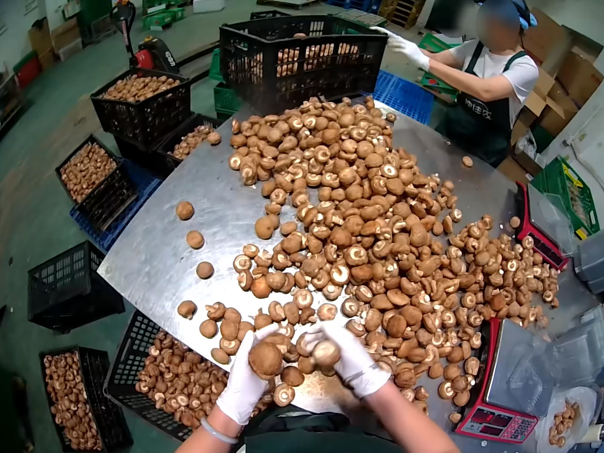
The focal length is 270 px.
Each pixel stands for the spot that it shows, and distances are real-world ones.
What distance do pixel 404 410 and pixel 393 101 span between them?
104.26 inches

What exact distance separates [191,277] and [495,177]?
1.216 meters

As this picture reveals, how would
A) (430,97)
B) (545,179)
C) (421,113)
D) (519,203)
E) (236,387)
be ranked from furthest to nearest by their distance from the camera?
1. (430,97)
2. (421,113)
3. (545,179)
4. (519,203)
5. (236,387)

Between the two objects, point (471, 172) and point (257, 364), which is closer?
point (257, 364)

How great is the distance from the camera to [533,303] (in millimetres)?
665

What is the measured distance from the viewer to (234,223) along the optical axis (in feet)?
2.248

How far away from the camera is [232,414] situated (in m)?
0.335

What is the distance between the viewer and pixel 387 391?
0.351 metres

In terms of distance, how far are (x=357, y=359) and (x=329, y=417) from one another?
0.138m

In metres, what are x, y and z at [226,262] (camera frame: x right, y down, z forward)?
(-0.183, 0.083, 0.626)

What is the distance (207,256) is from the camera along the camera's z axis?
2.062 ft

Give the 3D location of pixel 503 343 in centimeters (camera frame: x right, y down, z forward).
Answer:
(48.4, 27.6, 46.8)

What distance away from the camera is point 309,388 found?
1.625 feet

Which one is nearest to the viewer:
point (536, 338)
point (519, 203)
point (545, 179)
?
point (536, 338)

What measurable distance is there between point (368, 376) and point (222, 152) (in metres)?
0.715

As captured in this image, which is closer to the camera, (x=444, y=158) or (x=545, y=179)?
(x=444, y=158)

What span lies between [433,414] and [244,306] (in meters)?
0.543

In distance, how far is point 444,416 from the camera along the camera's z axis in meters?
0.471

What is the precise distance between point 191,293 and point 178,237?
0.154 meters

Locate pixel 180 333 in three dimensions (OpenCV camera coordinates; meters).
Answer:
(-0.277, 0.231, 0.525)

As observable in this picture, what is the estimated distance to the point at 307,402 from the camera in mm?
481

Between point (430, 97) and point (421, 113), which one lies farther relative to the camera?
point (430, 97)

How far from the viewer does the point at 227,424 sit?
12.80 inches
